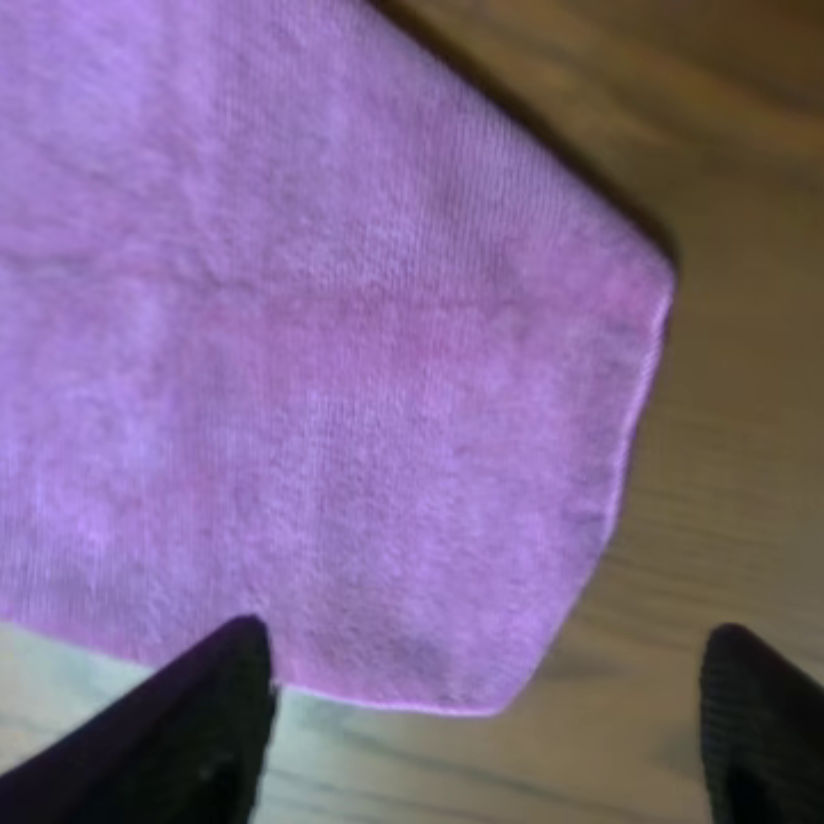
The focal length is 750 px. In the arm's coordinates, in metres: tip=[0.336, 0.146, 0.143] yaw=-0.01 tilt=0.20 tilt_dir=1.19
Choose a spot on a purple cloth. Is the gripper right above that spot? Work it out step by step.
Purple cloth: at (211, 317)
Going straight down, the gripper lands at: (451, 403)
Error right in the picture ~ -0.074 m
Error up in the picture ~ 0.028 m
Picture right, in the arm's axes = (cos(yaw), sin(yaw)) = (cos(-0.01), sin(-0.01)) = (1.000, -0.010)
Picture up, in the arm's axes = (-sin(yaw), cos(yaw)) = (0.010, 1.000)
Move = error right * picture right + error up * picture up = -0.074 * (1.000, -0.010) + 0.028 * (0.010, 1.000) = (-0.074, 0.029) m
Target = tip + move = (0.336, 0.146) + (-0.074, 0.029) = (0.262, 0.175) m
Length of the move = sqrt((-0.074)**2 + 0.029**2) = 0.079 m
Lined up (within 0.02 m)? 0.079 >= 0.02, so no
